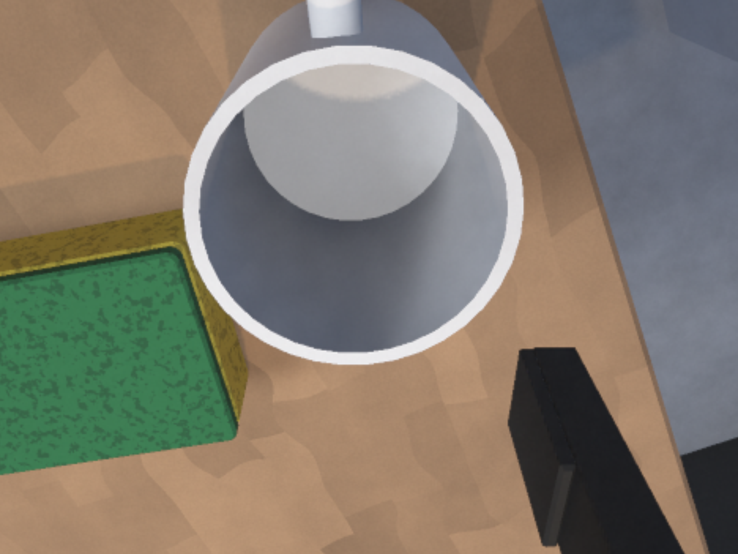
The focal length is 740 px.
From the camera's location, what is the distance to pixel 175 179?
0.22 metres

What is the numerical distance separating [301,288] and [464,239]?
0.04 m

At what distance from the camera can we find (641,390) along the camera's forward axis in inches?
10.23

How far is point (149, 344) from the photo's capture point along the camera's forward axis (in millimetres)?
205

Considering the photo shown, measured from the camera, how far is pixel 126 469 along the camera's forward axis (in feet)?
0.89

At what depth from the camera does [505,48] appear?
0.21 meters

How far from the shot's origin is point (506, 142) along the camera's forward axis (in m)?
0.14

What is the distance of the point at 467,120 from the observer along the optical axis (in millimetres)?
190

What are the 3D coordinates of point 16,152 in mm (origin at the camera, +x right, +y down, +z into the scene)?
(-102, -36, 215)

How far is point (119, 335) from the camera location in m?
0.20

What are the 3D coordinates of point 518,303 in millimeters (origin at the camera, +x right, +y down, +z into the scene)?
(48, 9, 243)
